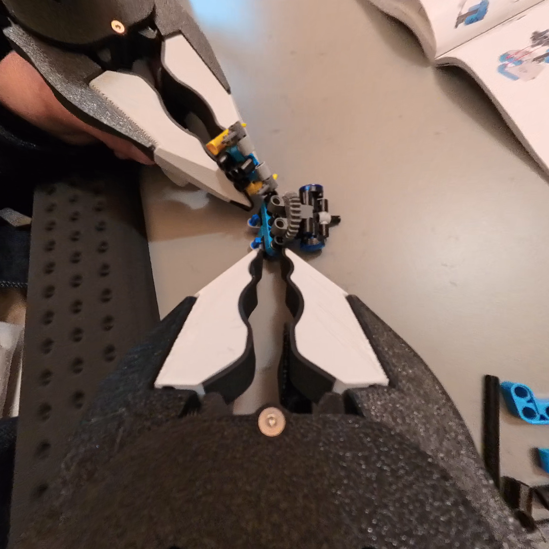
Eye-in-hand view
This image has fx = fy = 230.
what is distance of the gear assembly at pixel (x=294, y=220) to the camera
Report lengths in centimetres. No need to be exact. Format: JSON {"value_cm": 13}
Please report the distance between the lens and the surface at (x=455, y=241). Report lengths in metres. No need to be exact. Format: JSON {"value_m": 0.13}
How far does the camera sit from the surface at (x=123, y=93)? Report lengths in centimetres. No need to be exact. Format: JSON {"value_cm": 12}
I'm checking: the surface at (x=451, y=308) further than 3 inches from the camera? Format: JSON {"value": true}
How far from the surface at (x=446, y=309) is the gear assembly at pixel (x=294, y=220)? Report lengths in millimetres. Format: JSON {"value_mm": 95}
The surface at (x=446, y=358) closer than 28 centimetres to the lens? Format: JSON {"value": true}
